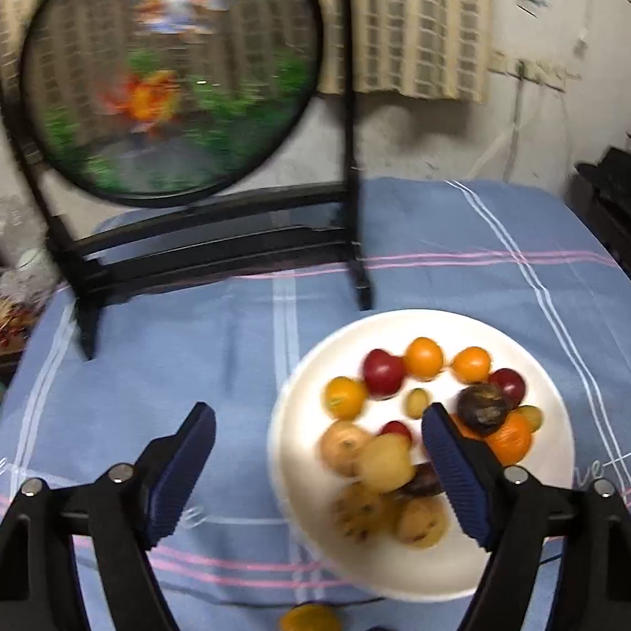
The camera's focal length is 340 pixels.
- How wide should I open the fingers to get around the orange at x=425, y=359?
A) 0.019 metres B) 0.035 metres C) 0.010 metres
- B
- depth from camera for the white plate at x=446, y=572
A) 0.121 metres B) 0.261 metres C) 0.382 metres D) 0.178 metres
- D
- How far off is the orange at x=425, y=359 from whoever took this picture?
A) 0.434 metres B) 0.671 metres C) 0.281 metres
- C
